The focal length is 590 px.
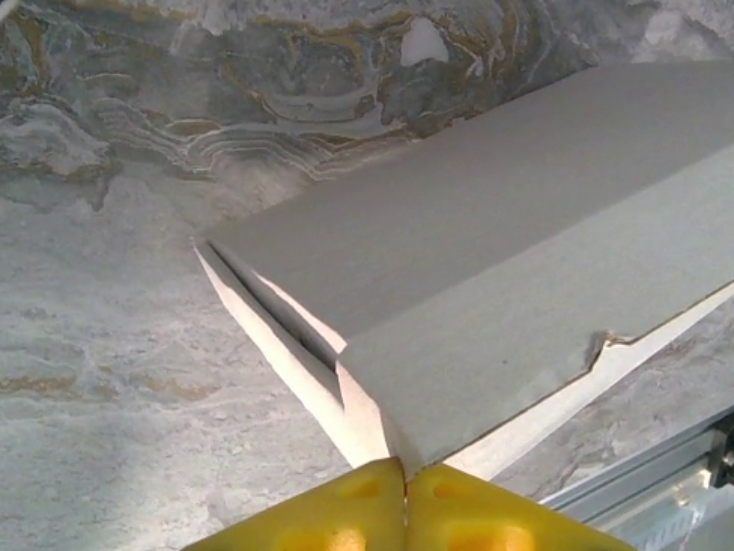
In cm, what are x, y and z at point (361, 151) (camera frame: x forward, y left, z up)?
(23.7, 0.2, 5.0)

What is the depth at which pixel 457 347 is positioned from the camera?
10.8 cm

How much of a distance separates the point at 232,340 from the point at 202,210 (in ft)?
0.188

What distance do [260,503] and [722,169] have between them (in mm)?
243

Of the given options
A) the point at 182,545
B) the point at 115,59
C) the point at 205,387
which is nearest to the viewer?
the point at 115,59

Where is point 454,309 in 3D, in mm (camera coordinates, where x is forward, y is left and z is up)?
(113, -17, -6)

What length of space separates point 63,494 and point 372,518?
0.708ft

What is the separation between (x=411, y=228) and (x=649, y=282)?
0.060 meters

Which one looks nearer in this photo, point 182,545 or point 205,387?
point 205,387

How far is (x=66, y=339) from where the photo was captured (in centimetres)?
21.7

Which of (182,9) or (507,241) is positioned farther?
(182,9)

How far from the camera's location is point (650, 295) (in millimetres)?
114

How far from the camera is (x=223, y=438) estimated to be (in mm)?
262

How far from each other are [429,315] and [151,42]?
14.0 centimetres

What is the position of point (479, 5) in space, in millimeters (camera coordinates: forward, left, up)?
(234, -45, 108)

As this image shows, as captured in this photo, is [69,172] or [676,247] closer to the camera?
[676,247]

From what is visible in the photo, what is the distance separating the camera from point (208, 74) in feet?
0.664

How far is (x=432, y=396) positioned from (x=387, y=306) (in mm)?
23

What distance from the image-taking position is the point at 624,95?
0.205m

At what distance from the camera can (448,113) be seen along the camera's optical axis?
0.247m

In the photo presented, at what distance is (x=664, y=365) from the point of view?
15.26 inches

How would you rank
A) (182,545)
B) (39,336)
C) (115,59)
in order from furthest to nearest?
1. (182,545)
2. (39,336)
3. (115,59)

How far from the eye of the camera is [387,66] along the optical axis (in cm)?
22.8
